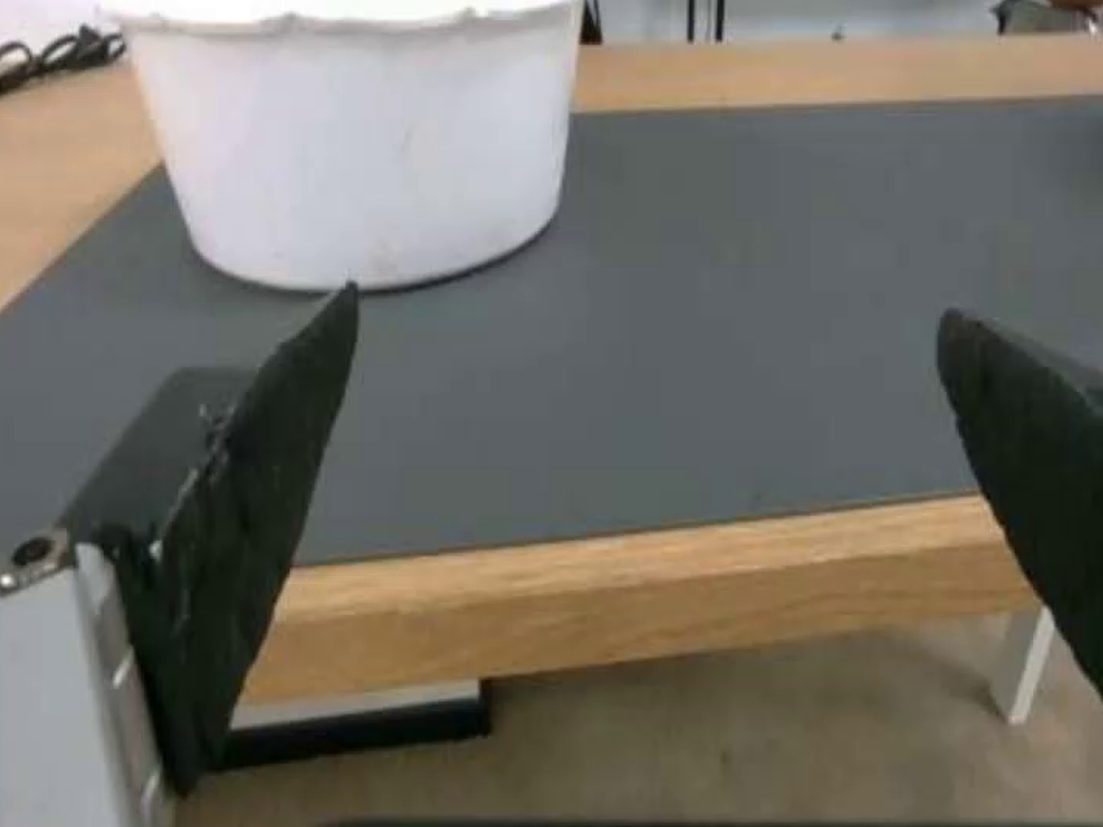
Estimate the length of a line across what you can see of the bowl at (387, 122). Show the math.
True size ≈ 18.8 cm
Endpoints: (151, 122), (569, 122)
Apparent size = 569 − 151 = 418 px
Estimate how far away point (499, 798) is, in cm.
105.7
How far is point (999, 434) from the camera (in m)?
0.109
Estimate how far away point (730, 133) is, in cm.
54.3
